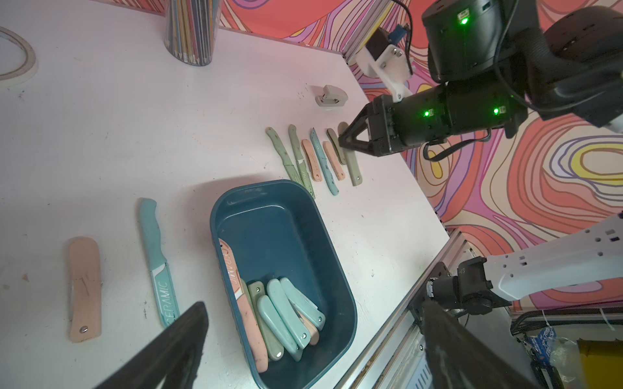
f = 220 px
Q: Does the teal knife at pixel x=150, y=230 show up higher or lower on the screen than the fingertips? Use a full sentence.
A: In the image, the teal knife at pixel x=150, y=230 appears higher than the fingertips.
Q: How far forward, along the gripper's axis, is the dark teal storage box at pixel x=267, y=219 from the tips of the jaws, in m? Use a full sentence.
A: In the pointing direction, the distance still to close between the jaws and the dark teal storage box at pixel x=267, y=219 is 0.242 m.
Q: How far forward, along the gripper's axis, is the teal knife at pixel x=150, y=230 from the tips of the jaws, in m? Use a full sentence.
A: In the pointing direction, the distance still to close between the jaws and the teal knife at pixel x=150, y=230 is 0.162 m.
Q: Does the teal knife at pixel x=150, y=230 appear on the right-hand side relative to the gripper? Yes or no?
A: no
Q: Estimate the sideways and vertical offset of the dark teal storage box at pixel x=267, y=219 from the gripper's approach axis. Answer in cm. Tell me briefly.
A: Go 7.5 cm to the left and 11.5 cm down.
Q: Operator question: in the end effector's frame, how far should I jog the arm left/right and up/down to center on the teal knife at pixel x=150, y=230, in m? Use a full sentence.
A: Move the gripper 0.205 m to the left and 0.077 m down.
